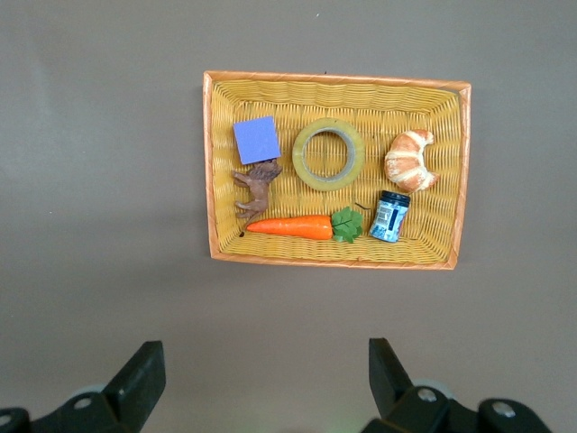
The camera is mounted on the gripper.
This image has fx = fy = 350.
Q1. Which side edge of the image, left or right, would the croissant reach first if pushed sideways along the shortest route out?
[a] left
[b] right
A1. b

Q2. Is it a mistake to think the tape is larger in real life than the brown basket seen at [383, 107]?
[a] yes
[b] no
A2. a

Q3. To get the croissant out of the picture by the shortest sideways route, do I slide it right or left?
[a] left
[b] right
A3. b

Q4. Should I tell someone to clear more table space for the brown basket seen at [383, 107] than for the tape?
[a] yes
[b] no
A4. a

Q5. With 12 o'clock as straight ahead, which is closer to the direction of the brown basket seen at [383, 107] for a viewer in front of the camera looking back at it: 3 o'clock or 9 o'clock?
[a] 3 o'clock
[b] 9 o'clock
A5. b

